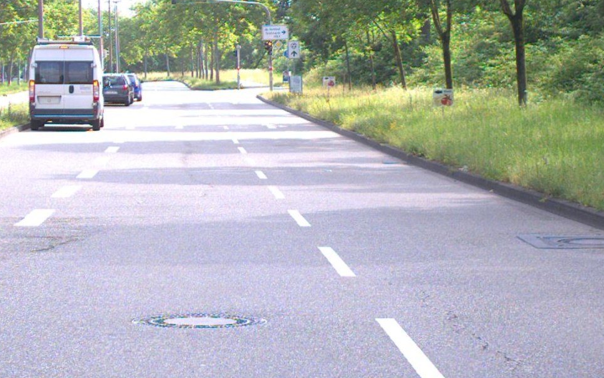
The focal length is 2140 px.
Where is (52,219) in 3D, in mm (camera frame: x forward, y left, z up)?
(23658, 2767, -337)

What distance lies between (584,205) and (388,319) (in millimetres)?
10970

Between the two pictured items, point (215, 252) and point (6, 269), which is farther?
point (215, 252)

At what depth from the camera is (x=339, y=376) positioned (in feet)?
37.5

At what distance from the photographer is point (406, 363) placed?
465 inches

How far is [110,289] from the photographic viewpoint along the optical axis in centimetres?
1580

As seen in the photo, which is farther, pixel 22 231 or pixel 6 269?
pixel 22 231

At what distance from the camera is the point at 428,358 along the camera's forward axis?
12058mm

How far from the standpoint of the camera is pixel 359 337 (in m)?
13.1

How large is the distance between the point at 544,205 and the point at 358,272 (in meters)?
10.0

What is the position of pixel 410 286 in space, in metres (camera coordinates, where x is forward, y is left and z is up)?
(16.20, -0.82, -0.73)

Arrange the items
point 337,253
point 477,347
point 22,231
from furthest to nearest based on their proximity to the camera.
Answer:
point 22,231, point 337,253, point 477,347

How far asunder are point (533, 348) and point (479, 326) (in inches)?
37.8

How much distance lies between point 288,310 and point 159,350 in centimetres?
220

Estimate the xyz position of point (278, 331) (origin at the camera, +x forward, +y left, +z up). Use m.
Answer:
(13.29, 0.14, -0.88)

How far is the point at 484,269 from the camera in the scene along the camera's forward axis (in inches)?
701

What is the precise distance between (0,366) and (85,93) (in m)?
50.5

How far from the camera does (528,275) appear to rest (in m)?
17.3

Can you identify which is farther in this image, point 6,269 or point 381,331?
point 6,269

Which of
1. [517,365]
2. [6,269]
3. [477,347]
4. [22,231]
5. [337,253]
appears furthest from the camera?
[22,231]

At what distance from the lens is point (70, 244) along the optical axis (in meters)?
20.2

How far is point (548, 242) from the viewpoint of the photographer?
20.6m

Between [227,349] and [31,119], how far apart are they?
48.6m
